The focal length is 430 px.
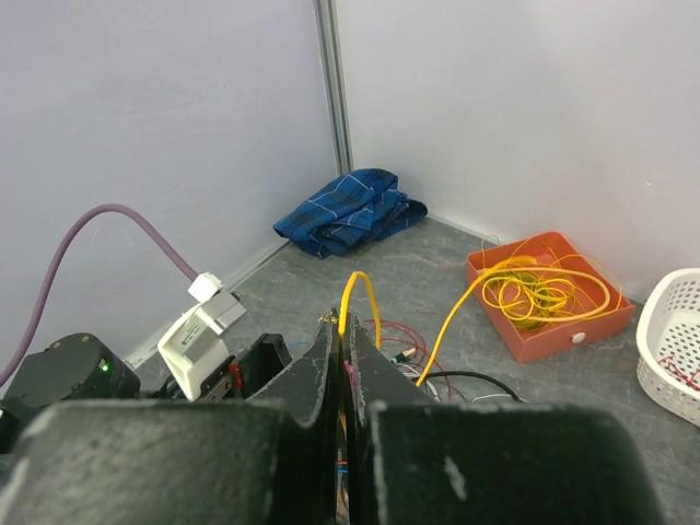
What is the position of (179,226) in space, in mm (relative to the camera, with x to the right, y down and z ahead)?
(-308, -67, 783)

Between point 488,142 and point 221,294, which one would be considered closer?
point 221,294

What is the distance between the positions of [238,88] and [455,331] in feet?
1.866

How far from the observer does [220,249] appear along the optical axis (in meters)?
0.875

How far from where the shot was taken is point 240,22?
71.0 cm

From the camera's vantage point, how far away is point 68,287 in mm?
672

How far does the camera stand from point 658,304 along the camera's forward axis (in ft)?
2.046

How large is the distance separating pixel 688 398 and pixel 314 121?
0.796m

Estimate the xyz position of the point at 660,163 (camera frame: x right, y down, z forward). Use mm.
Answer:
(446, -143, 605)

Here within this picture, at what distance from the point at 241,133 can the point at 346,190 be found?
24.2 cm

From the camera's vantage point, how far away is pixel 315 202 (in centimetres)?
89.4

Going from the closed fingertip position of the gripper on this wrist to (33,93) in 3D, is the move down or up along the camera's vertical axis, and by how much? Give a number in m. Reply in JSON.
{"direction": "up", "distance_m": 0.238}

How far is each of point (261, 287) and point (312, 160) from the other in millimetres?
322

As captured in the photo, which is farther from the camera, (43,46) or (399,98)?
(399,98)

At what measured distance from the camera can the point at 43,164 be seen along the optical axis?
58.0cm

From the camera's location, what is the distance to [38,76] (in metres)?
0.537

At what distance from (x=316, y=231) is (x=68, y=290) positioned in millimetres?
428

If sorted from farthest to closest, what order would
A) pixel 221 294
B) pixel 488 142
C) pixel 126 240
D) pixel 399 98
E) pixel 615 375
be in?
pixel 399 98 → pixel 488 142 → pixel 126 240 → pixel 615 375 → pixel 221 294

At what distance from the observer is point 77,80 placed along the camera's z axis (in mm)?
570

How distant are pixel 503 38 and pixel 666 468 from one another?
0.633 m

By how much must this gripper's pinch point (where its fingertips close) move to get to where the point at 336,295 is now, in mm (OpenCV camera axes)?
(-20, 40, 650)

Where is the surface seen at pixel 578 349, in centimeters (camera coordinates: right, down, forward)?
(36.0, 13.5, 66.4)

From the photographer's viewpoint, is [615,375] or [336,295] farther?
[336,295]

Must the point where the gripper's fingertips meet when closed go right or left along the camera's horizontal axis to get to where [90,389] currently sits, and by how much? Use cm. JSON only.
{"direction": "left", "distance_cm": 16.8}

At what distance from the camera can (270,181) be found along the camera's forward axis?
35.59 inches

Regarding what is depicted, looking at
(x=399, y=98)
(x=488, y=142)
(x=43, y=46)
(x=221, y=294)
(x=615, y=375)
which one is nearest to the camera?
(x=221, y=294)

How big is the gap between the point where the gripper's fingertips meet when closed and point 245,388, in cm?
21.6
